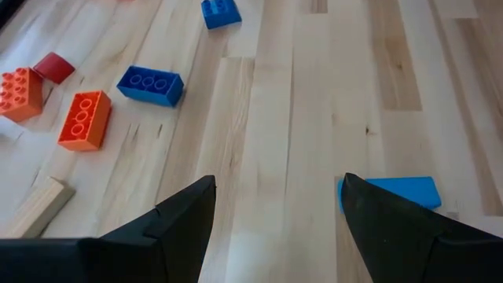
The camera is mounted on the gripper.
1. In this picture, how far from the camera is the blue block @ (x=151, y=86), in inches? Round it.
~11 in
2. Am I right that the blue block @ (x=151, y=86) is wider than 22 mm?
yes
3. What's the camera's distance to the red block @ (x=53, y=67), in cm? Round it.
~31 cm
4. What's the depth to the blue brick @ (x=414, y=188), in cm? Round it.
~21 cm
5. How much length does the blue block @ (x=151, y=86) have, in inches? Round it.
~3 in
